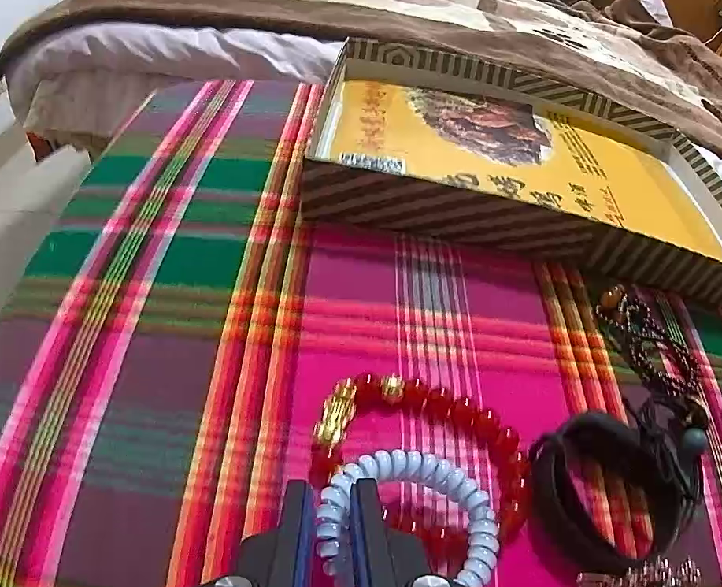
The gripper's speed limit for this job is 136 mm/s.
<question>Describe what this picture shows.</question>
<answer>A gripper is positioned at a pale blue coiled band beside a red beaded bracelet, with dark bracelets or cords to the right and an open striped box behind them.</answer>
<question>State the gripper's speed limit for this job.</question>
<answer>The gripper's speed limit is 136 mm/s.</answer>
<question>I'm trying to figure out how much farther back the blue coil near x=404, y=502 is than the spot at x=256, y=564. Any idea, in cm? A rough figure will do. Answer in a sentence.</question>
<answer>Measured from the camera, the blue coil near x=404, y=502 sits behind the spot at x=256, y=564 by 6 cm.</answer>
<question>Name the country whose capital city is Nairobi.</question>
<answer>Nairobi is the capital of Kenya.</answer>
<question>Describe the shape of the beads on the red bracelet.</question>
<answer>The red beads are round.</answer>
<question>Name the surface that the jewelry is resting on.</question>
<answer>A colorful plaid cloth</answer>
